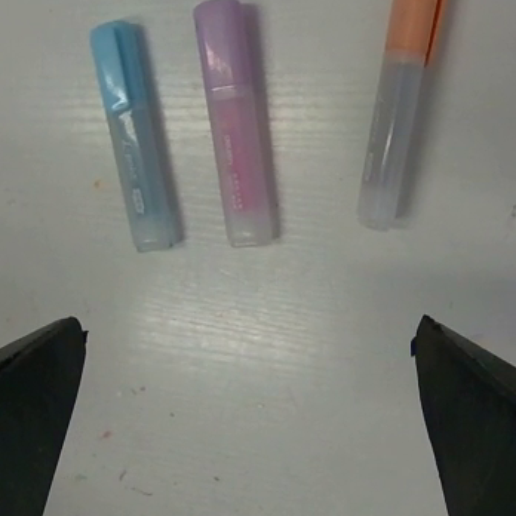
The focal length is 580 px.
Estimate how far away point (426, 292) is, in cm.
28.0
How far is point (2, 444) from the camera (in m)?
0.11
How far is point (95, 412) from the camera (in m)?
0.35
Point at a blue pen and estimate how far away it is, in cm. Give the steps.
Position in the image: (114, 42)
Endpoints: (112, 23), (157, 250)
Size in pixels = √((157 - 112)² + (250 - 23)²) = 231 px
Physical size ≈ 11.5 cm
Distance = focal length × physical size / size in pixels = 580 × 11.5 / 231 = 28.9 cm
